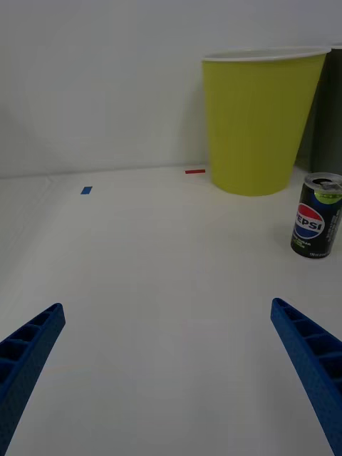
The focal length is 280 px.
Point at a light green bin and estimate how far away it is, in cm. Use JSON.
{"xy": [257, 118], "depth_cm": 44.7}
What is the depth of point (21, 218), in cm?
53.9
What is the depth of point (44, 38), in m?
0.534
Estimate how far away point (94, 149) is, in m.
0.665
